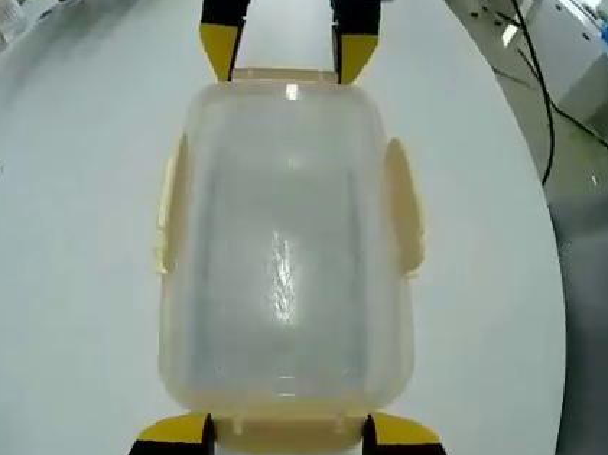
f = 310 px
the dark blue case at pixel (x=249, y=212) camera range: Not in frame.
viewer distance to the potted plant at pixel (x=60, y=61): Not in frame.
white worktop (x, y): (x=35, y=278)
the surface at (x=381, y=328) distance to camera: 17 cm.
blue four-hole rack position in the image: Blue four-hole rack not visible.
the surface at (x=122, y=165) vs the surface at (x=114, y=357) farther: The surface at (x=122, y=165).
